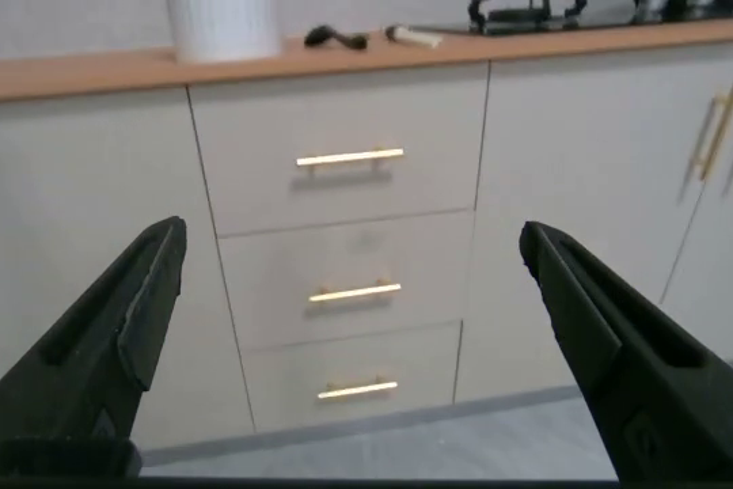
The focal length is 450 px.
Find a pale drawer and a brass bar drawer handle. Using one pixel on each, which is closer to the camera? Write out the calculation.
Pale drawer: pixel (409, 251), depth ≈ 74.8 cm
Brass bar drawer handle: pixel (375, 155), depth ≈ 64.5 cm
Compare the depths: 64.5 < 74.8
Closer to the camera: brass bar drawer handle
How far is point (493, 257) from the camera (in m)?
0.785
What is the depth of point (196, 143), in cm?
60.5
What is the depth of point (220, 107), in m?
0.586
